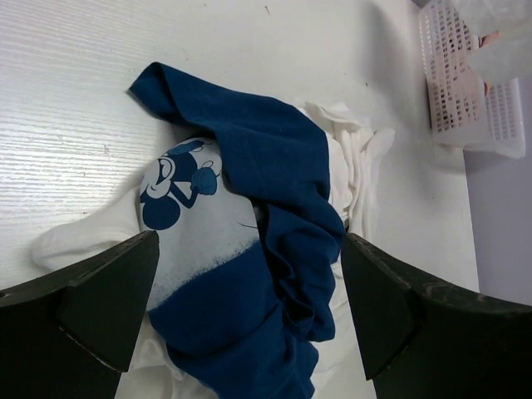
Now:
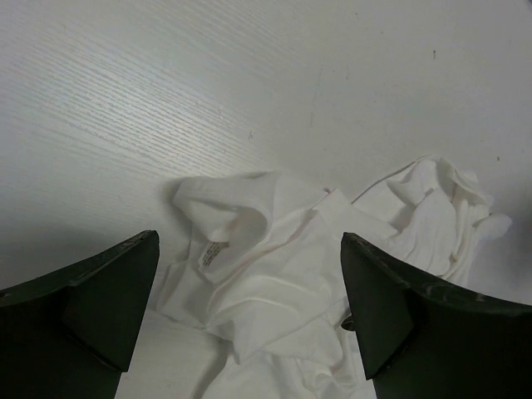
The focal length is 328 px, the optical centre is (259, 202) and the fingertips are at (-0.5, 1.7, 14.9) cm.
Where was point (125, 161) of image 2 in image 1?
out of view
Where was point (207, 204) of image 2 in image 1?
[65, 255]
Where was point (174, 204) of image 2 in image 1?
[37, 263]
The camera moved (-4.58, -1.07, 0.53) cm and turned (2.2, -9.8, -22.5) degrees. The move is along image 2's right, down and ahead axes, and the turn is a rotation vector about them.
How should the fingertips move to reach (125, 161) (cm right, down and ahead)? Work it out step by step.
In image 1: out of view, so can't triangulate
Depth ≈ 22.0 cm
Right of the camera = (x - centre x) · depth / focal length = (125 - 259) · 22.0 / 328 = -9.0 cm
Down from the camera = (y - centre y) · depth / focal length = (161 - 202) · 22.0 / 328 = -2.8 cm
Offset = (right, down, depth) - fingertips = (-9.0, -2.8, 22.0) - (-0.5, 1.7, 14.9) = (-8.5, -4.5, 7.1) cm
Would the fingertips close on that exact spot? no
